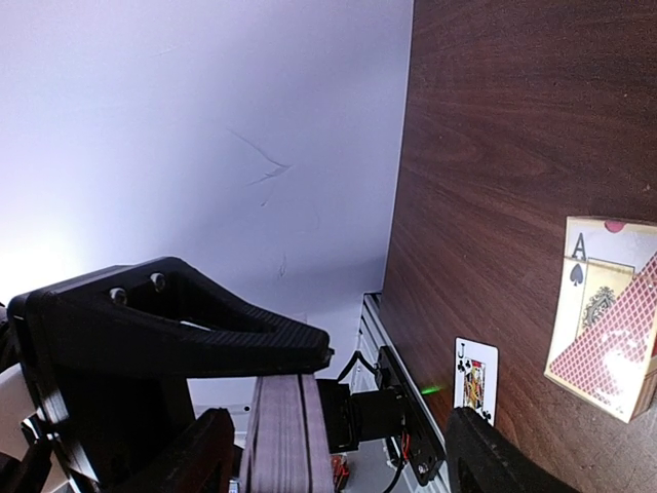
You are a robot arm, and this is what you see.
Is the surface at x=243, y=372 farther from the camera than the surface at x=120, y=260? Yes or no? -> No.
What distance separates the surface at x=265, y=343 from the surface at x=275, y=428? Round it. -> 3cm.
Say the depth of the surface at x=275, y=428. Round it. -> 7cm.
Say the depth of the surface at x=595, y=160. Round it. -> 15cm.
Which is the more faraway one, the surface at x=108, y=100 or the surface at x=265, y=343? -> The surface at x=108, y=100.
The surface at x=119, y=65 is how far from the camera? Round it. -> 37cm.
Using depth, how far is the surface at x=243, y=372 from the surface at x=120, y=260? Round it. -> 52cm.
